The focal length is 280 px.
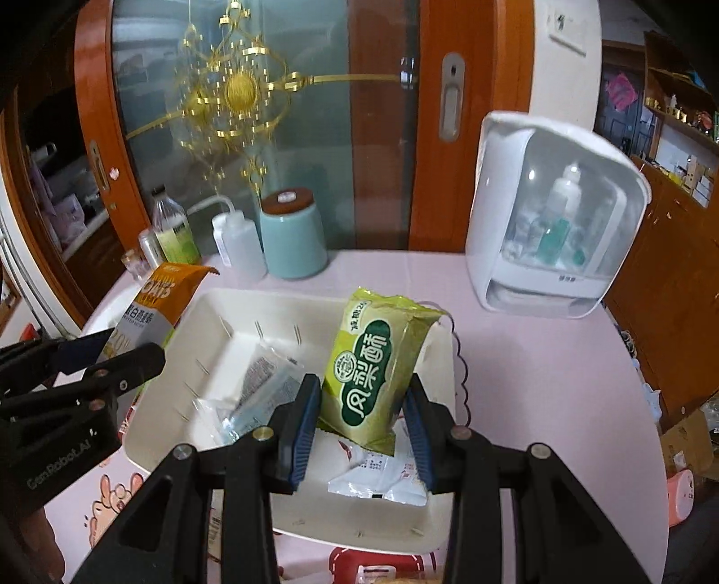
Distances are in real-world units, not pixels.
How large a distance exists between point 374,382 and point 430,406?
0.077ft

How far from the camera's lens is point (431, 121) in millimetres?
364

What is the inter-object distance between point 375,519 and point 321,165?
1.764 ft

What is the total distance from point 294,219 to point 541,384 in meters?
0.437

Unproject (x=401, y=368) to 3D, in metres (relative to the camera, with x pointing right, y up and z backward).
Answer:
(0.016, -0.023, -0.104)

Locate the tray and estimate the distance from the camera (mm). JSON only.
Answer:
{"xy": [206, 314], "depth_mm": 332}

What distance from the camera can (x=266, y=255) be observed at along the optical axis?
0.460 meters

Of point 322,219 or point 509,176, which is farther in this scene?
point 322,219

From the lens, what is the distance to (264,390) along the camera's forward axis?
0.939ft

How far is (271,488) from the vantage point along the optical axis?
0.216 feet

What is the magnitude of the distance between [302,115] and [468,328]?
445 mm

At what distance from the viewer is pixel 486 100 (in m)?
0.314

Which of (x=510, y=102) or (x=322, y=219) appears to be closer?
(x=510, y=102)

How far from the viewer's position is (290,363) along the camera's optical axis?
1.086 feet

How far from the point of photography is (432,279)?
1.538 feet

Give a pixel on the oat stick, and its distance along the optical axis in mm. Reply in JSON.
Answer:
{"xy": [155, 305], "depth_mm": 126}

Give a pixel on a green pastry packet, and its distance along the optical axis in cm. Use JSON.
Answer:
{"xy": [375, 373], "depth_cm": 10.5}

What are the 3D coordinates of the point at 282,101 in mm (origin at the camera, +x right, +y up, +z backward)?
(-132, 350, -352)

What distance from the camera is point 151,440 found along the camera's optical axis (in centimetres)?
21.5
